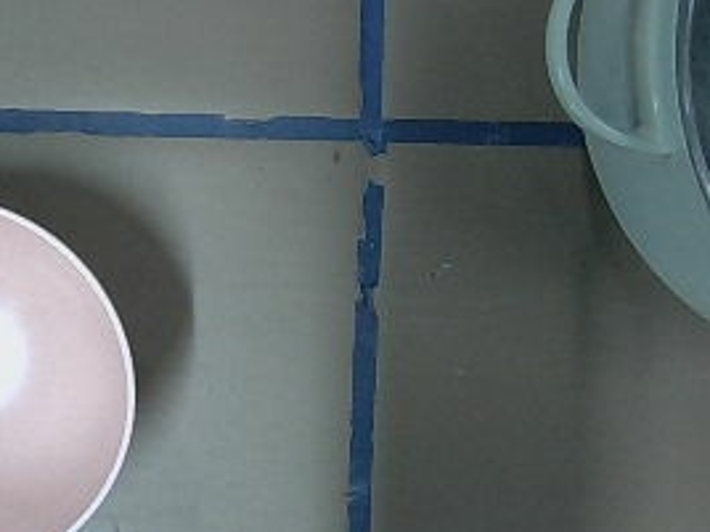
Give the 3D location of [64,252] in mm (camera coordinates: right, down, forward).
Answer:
(-110, -5, 455)

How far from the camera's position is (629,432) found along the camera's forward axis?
54.3 cm

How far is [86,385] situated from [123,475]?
0.049 m

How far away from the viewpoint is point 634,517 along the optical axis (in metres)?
0.548

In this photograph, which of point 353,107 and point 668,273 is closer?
point 668,273

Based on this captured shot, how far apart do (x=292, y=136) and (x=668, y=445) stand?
0.208 metres

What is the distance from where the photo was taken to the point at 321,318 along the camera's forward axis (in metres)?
0.528

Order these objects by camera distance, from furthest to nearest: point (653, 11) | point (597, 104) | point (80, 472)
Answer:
point (80, 472) → point (597, 104) → point (653, 11)

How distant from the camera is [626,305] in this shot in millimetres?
536

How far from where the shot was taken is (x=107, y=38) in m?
0.506

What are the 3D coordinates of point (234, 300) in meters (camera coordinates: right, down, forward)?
(-0.052, 0.015, 0.524)

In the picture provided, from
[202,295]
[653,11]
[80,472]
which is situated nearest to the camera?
[653,11]

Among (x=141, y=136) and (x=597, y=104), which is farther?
(x=141, y=136)

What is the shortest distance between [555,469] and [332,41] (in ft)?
0.679

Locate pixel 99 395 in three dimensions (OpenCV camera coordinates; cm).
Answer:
(-10.5, 5.4, 49.9)

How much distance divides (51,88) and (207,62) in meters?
0.067

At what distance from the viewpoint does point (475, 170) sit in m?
0.524

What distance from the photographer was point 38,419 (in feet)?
1.692

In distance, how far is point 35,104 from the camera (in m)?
0.508

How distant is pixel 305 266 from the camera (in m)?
0.524

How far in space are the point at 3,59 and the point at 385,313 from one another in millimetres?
195

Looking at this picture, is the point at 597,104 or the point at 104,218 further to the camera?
the point at 104,218

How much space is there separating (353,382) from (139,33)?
0.175 m
